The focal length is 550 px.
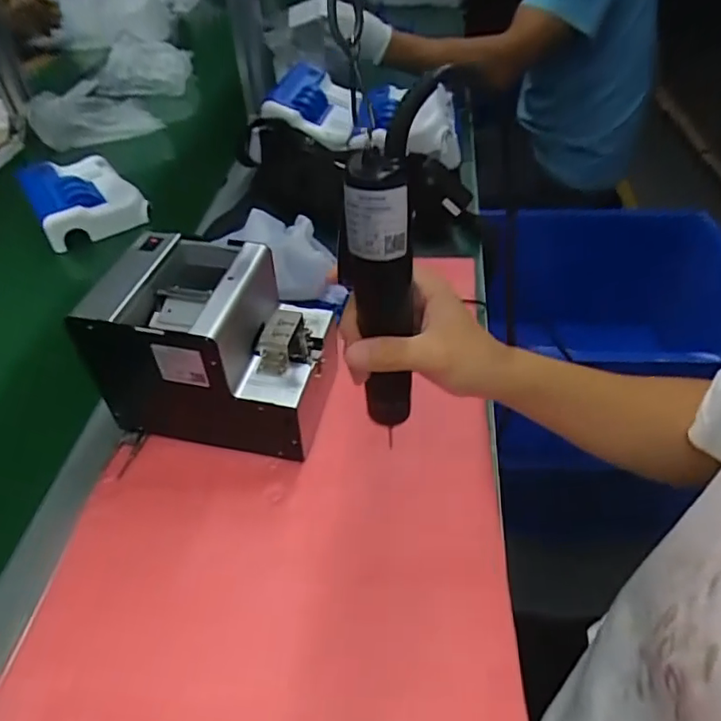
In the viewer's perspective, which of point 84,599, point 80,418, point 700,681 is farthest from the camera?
point 80,418

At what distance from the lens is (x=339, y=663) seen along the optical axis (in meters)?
0.385

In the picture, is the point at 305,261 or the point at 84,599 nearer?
the point at 84,599

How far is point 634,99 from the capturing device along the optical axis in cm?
107.5

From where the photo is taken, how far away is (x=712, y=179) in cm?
134.9

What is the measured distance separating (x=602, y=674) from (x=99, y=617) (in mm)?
373

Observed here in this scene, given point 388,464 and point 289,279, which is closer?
point 388,464

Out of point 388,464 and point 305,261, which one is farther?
point 305,261

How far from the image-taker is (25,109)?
0.899 metres

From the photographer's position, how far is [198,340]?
15.70 inches

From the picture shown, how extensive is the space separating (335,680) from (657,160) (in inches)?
50.65

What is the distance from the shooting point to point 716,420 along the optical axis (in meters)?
0.382

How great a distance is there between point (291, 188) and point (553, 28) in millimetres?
589

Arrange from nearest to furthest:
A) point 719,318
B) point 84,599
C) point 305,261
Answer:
point 84,599, point 305,261, point 719,318

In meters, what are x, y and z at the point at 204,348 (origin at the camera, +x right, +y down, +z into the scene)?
(-0.114, -0.009, 0.403)

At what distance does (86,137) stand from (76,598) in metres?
0.783

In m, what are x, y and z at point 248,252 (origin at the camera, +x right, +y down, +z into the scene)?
(-0.097, -0.093, 0.475)

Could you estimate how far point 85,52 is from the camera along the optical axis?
1.242 metres

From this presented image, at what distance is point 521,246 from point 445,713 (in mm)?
907

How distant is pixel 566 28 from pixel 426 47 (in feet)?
1.063

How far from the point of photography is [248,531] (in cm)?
44.2

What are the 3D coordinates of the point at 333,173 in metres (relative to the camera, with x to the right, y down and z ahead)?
(-0.040, -0.273, 0.804)

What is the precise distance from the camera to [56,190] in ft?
2.369
